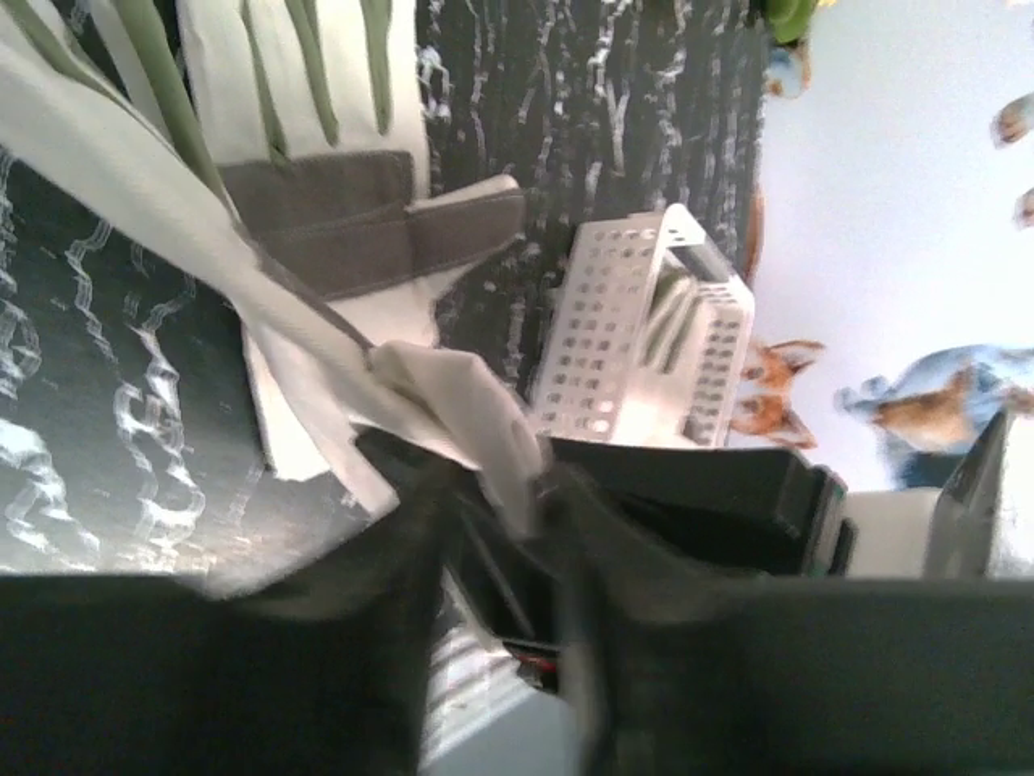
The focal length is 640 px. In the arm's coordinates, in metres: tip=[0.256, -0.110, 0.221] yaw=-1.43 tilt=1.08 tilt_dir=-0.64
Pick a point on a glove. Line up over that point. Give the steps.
Glove: pixel (325, 170)
Spot straight below the gripper: (127, 379)
Offset right in the picture ≈ 0.101 m
Offset up in the picture ≈ 0.097 m
Picture right, in the arm's axes = (cos(yaw), sin(yaw)) = (cos(-1.43), sin(-1.43)) = (0.140, -0.990)
Picture up, in the arm's axes = (-sin(yaw), cos(yaw)) = (0.990, 0.140)
Move = offset right × picture right + offset up × picture up = 0.101 × (0.140, -0.990) + 0.097 × (0.990, 0.140) = (0.110, -0.086) m
Target = tip + move = (0.256, -0.110) + (0.110, -0.086) = (0.366, -0.196) m
Distance to move = √(0.110² + (-0.086)²) = 0.140 m
Lined up already (within 0.02 m)? 0.140 ≥ 0.02, so no
